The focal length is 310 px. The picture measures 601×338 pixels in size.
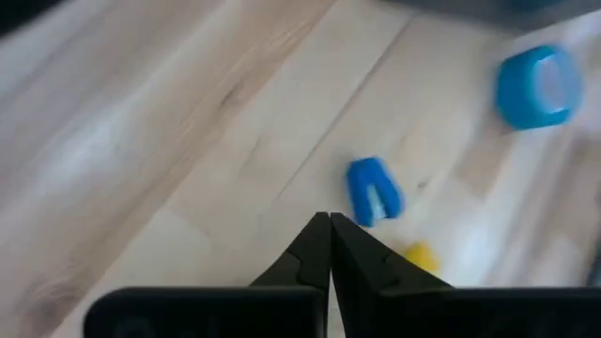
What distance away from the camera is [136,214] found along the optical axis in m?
0.14

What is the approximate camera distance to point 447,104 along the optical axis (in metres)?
0.22

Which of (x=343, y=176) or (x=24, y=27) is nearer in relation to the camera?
(x=24, y=27)

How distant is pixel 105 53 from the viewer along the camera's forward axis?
138 mm

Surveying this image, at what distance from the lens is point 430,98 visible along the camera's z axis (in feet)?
0.69

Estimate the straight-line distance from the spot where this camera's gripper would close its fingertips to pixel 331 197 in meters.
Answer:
0.07

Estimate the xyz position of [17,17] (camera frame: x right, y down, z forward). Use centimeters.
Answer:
(-11.9, -6.5, 12.6)

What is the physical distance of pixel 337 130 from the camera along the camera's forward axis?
18.2 cm

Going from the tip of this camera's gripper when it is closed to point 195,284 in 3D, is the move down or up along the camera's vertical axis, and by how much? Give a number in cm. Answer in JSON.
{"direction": "down", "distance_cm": 3.6}

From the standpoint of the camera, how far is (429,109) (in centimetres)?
21.0

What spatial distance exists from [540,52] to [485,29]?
0.04m

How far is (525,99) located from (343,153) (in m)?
0.15

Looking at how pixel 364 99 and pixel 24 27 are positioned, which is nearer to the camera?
pixel 24 27

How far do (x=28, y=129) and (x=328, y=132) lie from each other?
14.0cm

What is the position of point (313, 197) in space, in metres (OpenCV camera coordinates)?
(0.006, 0.014, 0.174)

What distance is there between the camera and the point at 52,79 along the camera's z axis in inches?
5.11

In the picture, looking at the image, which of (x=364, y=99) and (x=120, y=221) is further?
(x=364, y=99)

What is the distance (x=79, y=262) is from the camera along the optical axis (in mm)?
131

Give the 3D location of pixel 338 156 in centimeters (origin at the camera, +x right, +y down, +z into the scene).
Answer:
(2.1, -1.0, 18.1)

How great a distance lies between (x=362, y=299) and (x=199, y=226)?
105 millimetres

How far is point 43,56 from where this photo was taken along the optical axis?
12.9 cm

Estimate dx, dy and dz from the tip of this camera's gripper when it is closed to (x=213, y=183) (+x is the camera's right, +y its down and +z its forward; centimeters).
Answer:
(-5.5, -1.3, 4.4)

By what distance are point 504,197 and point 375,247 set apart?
0.21 meters

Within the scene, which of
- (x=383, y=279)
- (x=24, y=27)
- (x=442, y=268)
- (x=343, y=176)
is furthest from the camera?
(x=442, y=268)

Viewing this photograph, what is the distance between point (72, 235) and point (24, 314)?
0.04m

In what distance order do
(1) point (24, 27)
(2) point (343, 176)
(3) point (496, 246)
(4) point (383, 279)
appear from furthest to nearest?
(3) point (496, 246)
(2) point (343, 176)
(1) point (24, 27)
(4) point (383, 279)

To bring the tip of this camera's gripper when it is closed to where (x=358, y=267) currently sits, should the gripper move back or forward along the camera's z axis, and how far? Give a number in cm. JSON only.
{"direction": "back", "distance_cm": 4.1}
